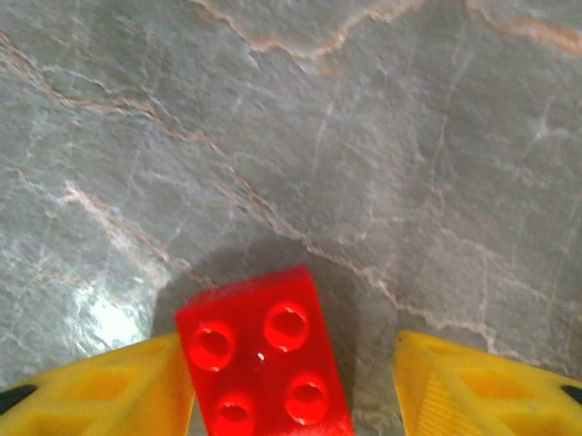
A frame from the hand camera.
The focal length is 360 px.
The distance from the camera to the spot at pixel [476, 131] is 10 cm.
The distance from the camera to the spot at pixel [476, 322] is 10 cm.
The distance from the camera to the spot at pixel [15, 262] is 9 cm.
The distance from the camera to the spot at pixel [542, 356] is 10 cm.
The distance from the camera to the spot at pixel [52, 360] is 10 cm.
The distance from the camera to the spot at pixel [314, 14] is 10 cm.
